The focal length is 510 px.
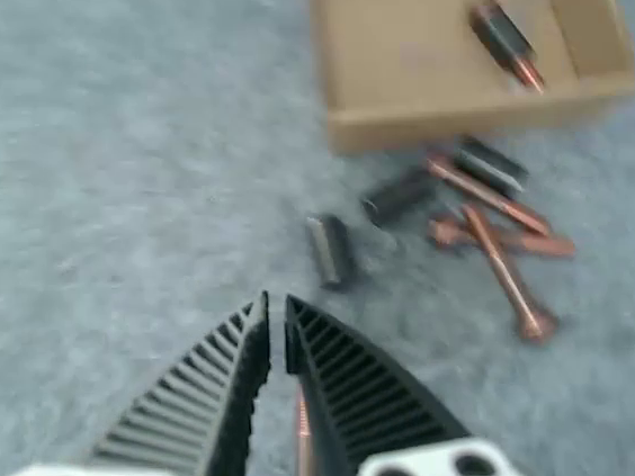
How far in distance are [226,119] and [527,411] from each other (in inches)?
8.61

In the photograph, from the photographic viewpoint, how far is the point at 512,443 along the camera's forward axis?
9.00 inches

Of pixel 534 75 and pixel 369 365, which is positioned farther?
pixel 534 75

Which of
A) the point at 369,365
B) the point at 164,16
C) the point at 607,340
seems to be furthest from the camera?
the point at 164,16

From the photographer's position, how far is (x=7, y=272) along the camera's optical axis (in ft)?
0.885

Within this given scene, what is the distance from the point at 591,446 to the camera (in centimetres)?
22.6

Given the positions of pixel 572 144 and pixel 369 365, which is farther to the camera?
pixel 572 144

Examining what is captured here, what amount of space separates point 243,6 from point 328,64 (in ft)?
0.241

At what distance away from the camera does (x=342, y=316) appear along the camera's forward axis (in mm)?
251

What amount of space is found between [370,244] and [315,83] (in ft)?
0.344

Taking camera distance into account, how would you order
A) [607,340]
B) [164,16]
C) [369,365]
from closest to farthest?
1. [369,365]
2. [607,340]
3. [164,16]

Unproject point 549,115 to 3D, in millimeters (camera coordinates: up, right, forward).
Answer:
(64, 121, 263)

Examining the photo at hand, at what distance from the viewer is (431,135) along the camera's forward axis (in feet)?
0.889

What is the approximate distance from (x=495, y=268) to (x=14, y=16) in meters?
0.333

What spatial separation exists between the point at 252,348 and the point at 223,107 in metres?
0.216

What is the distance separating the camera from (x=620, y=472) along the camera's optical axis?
0.731ft

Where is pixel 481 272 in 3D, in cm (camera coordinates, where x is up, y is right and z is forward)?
(-1.8, 8.3, 25.5)

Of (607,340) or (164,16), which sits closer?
(607,340)

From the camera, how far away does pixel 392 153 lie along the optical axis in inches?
11.05

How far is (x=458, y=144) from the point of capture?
273 millimetres

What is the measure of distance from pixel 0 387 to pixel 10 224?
0.284 ft

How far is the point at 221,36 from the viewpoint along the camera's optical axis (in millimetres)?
315

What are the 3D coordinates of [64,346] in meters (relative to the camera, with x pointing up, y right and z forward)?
(-0.054, -0.125, 0.255)
